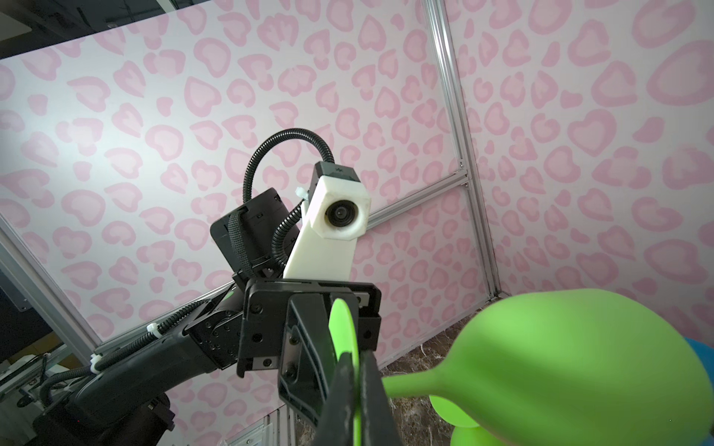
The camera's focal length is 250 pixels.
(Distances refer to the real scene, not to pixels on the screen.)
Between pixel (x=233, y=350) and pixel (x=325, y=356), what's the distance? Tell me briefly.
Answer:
From pixel (x=233, y=350) to pixel (x=325, y=356) it is 0.174 m.
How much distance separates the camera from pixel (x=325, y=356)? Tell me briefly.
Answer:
The distance between the lens and pixel (x=325, y=356) is 0.127 m.
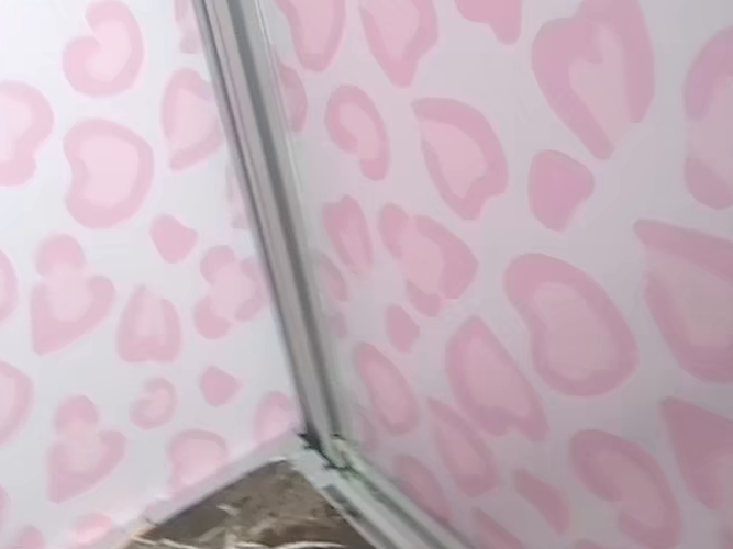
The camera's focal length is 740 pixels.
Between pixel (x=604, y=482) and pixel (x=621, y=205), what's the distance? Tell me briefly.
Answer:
From pixel (x=604, y=482) to pixel (x=621, y=205) it is 0.147 m.
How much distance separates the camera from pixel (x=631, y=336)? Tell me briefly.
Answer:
The distance between the lens and pixel (x=631, y=336) is 0.382 m.
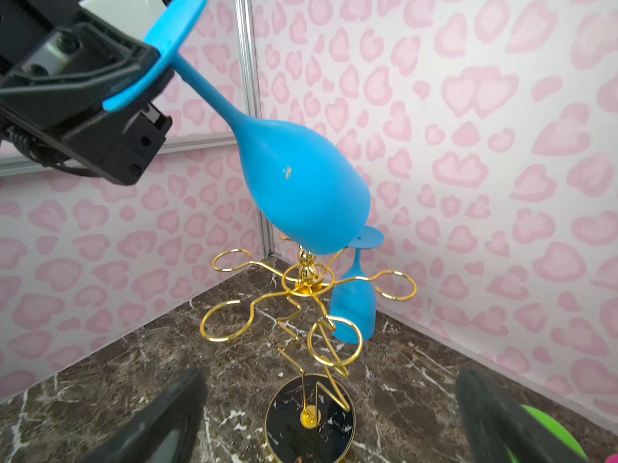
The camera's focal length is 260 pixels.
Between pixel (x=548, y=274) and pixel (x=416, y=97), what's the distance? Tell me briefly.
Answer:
From pixel (x=548, y=274) to pixel (x=416, y=97) it is 0.398 m.
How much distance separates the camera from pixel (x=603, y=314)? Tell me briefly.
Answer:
The distance between the lens and pixel (x=603, y=314) is 0.400 m.
